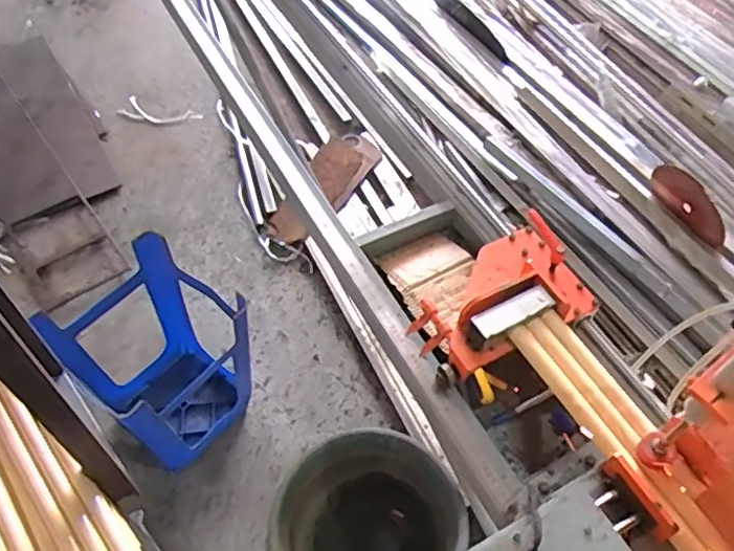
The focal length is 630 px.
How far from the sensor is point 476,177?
213.5cm

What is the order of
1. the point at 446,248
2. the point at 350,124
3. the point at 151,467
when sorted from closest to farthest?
the point at 446,248 → the point at 151,467 → the point at 350,124

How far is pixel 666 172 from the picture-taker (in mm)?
1868

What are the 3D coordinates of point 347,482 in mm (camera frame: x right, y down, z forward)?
(-47, 485, 1480)

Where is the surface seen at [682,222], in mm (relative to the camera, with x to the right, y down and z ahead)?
(900, -151, 1798)

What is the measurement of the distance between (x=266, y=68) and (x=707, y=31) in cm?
175.8

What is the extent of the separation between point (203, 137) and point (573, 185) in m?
1.385

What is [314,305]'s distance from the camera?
1.865 m

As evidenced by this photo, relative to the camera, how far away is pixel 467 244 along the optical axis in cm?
119.9

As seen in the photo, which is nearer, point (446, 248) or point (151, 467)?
point (446, 248)

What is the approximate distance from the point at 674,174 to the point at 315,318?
1.134 m

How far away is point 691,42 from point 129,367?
2284 millimetres

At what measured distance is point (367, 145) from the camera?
2290mm

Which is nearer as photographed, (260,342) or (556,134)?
(260,342)

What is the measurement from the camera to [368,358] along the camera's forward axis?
1742 mm

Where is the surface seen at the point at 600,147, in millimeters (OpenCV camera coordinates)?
(781, -429, 2107)

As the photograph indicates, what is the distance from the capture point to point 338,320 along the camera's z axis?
1822 mm

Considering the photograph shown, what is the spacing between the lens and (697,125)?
213.1cm

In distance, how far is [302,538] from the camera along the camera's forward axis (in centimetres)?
143.3

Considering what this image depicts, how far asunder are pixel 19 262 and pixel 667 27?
98.27 inches

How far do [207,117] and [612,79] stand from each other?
5.139ft

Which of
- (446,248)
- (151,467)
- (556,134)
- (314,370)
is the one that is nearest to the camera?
(446,248)

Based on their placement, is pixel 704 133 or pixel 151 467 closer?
pixel 151 467
